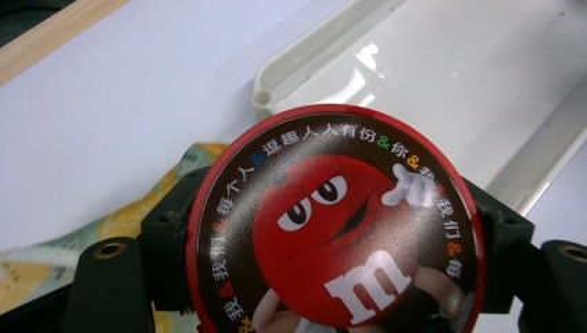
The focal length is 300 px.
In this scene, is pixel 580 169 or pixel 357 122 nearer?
pixel 357 122

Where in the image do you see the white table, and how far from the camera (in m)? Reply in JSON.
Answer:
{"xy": [138, 90], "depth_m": 0.278}

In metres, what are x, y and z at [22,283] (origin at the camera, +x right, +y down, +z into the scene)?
(-0.139, 0.060, 0.154)

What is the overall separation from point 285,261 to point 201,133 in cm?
21.7

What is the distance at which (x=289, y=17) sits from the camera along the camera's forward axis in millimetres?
303

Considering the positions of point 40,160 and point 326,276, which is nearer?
point 326,276

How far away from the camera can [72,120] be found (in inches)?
10.49

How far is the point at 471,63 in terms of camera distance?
28.1 cm

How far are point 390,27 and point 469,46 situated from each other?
0.077 m

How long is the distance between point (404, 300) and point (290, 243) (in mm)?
28

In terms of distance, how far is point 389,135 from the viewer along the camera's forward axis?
0.071m

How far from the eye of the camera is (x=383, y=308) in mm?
66

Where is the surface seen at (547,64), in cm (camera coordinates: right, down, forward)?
(23.7, -9.5, 28.0)

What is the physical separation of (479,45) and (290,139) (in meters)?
0.303

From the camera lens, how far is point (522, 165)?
24.3 cm

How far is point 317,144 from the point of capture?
71 millimetres

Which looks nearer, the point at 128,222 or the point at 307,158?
the point at 307,158

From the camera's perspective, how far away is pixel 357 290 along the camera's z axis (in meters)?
0.067

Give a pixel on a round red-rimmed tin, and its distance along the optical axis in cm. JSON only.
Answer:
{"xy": [336, 221], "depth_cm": 6.9}
